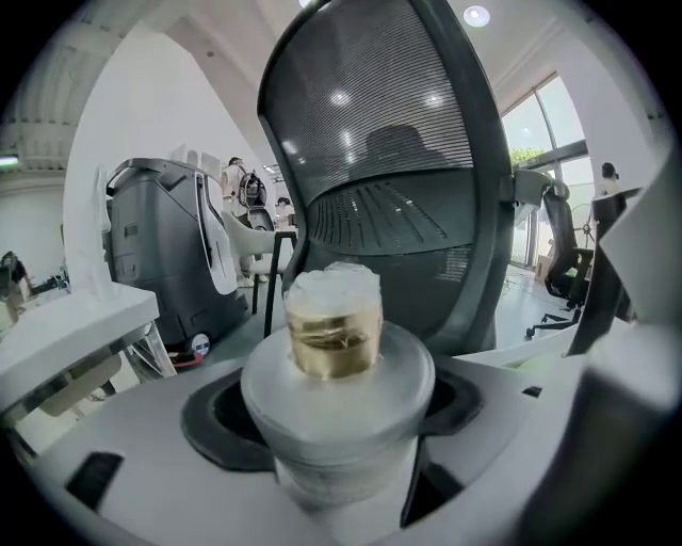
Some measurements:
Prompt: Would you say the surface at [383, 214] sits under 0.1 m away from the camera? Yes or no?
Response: no

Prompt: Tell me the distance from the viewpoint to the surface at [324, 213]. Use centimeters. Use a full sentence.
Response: The camera sees the surface at [324, 213] at a depth of 33.0 cm.

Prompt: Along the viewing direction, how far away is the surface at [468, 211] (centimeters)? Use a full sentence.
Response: The surface at [468, 211] appears at a camera distance of 14.3 cm.

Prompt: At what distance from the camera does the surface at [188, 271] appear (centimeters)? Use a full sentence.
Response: The estimated depth of the surface at [188, 271] from the camera is 62.9 cm.

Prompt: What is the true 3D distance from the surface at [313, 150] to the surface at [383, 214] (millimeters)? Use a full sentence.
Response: Measured in 3D, the distance from the surface at [313, 150] to the surface at [383, 214] is 192 mm.

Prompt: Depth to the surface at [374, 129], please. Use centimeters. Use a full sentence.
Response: From where the picture was taken, the surface at [374, 129] is about 17.0 cm away.

